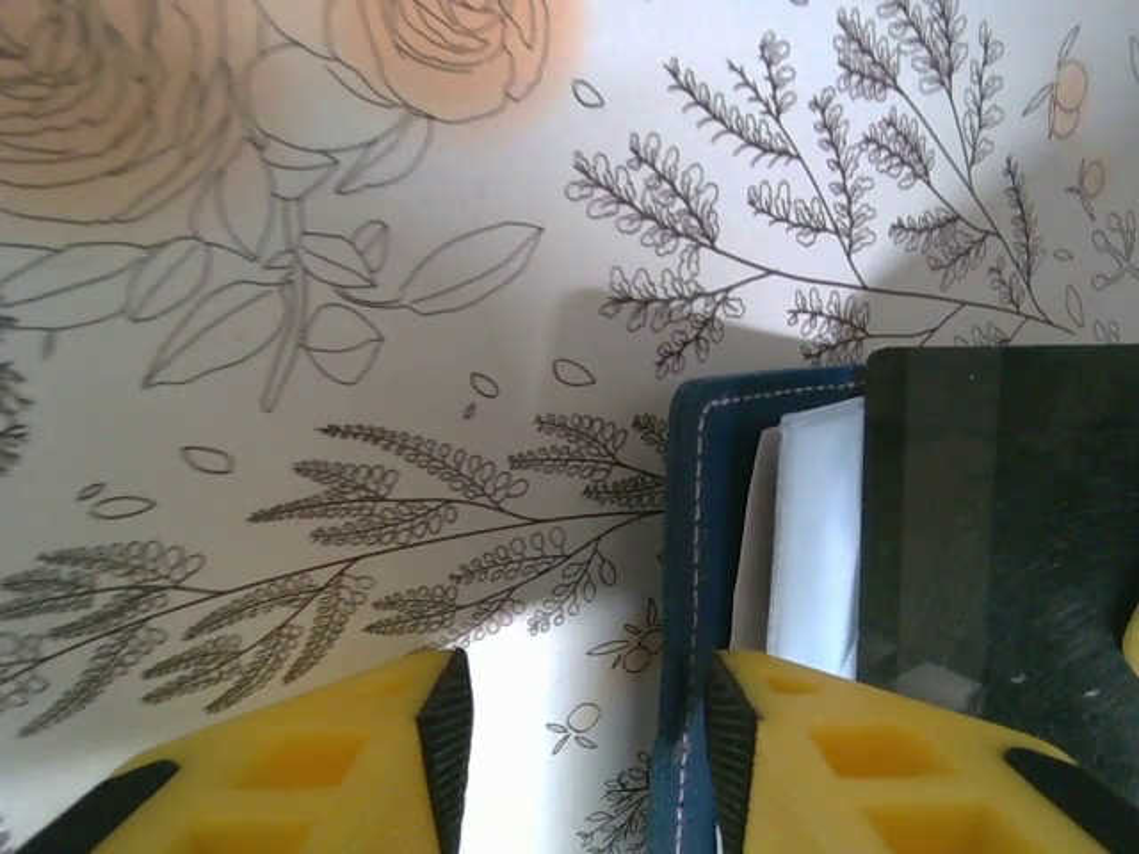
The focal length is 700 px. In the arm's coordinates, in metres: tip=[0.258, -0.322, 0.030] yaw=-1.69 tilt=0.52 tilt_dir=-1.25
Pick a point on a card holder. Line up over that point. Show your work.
Card holder: pixel (718, 418)
Going straight down, the gripper lands at: (542, 630)
Offset right in the picture ≈ 0.018 m
Offset up in the picture ≈ 0.034 m
Picture right, in the arm's axes = (cos(yaw), sin(yaw)) = (cos(-1.69), sin(-1.69)) = (-0.119, -0.993)
Picture up, in the arm's axes = (-sin(yaw), cos(yaw)) = (0.993, -0.119)
Move = offset right × picture right + offset up × picture up = 0.018 × (-0.119, -0.993) + 0.034 × (0.993, -0.119) = (0.032, -0.022) m
Goal = tip + move = (0.258, -0.322) + (0.032, -0.022) = (0.290, -0.344) m
Length of the move = √(0.032² + (-0.022)²) = 0.039 m
Lined up already (within 0.02 m)? 0.039 ≥ 0.02, so no
